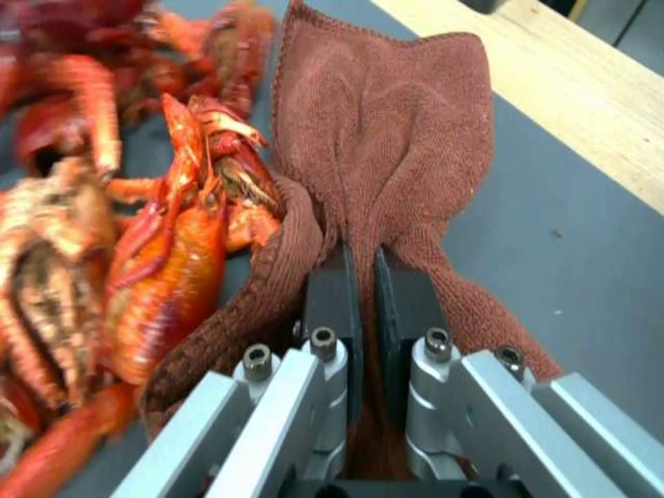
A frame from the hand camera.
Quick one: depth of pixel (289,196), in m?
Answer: 0.14 metres
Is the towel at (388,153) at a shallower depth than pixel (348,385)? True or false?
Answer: false
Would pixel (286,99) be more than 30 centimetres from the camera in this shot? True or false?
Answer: false
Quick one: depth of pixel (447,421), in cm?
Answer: 8 centimetres
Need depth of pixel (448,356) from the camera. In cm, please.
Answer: 9 centimetres
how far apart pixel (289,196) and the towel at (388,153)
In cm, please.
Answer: 5 centimetres
